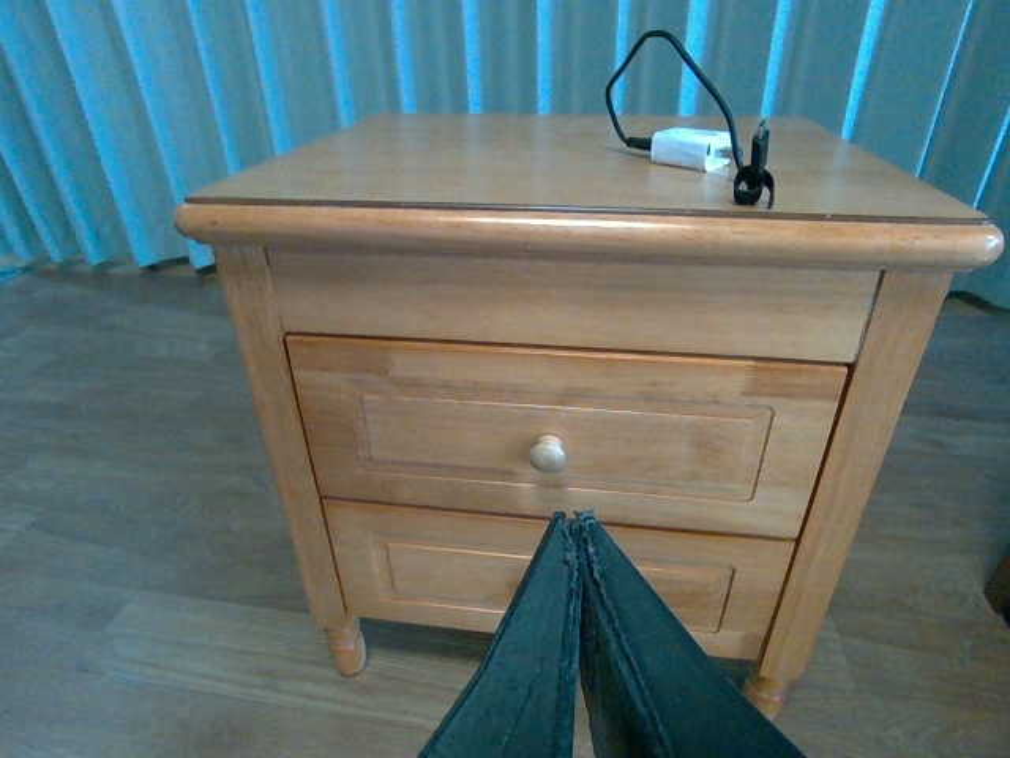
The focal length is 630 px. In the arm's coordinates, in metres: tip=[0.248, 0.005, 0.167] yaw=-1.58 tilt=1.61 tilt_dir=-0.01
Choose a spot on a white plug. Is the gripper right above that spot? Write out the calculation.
White plug: at (693, 150)
Going straight down, the gripper lands: below the image
Offset right in the image ~ 0.119 m
Offset up in the image ~ 0.380 m
Image right, in the arm's axes = (cos(yaw), sin(yaw)) = (cos(-1.58), sin(-1.58)) = (-0.009, -1.000)
Image up, in the arm's axes = (-sin(yaw), cos(yaw)) = (1.000, -0.009)
Move = offset right * image right + offset up * image up = 0.119 * (-0.009, -1.000) + 0.380 * (1.000, -0.009) = (0.379, -0.122) m
New position = tip + move = (0.248, 0.005) + (0.379, -0.122) = (0.627, -0.117) m
Length of the move = sqrt(0.379**2 + (-0.122)**2) = 0.398 m
Lined up (within 0.02 m)? 0.398 >= 0.02, so no
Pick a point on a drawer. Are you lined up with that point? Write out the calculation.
Drawer: at (548, 435)
Going straight down, the gripper lands: below the image
Offset right in the image ~ 0.014 m
Offset up in the image ~ 0.295 m
Image right, in the arm's axes = (cos(yaw), sin(yaw)) = (cos(-1.58), sin(-1.58)) = (-0.009, -1.000)
Image up, in the arm's axes = (-sin(yaw), cos(yaw)) = (1.000, -0.009)
Move = offset right * image right + offset up * image up = 0.014 * (-0.009, -1.000) + 0.295 * (1.000, -0.009) = (0.295, -0.017) m
New position = tip + move = (0.248, 0.005) + (0.295, -0.017) = (0.543, -0.012) m
Length of the move = sqrt(0.295**2 + (-0.017)**2) = 0.295 m
Lined up (within 0.02 m)? 0.295 >= 0.02, so no
